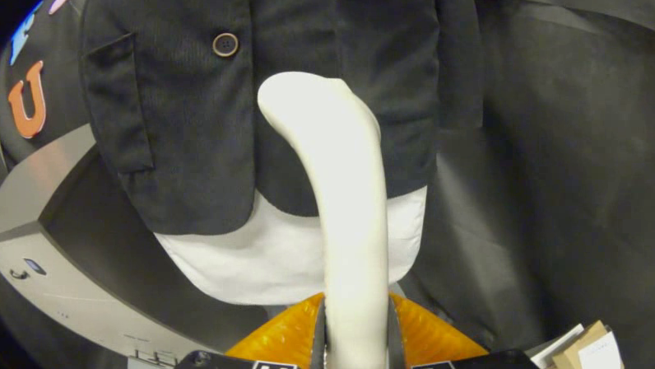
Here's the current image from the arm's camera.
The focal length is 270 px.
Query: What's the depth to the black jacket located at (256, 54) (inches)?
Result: around 7.6 in
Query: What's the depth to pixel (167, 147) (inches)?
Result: around 8.8 in
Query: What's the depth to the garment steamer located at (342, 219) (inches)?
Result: around 4.9 in
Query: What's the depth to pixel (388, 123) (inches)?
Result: around 9.0 in
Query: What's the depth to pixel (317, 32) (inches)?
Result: around 7.3 in
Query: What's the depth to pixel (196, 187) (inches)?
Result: around 9.7 in
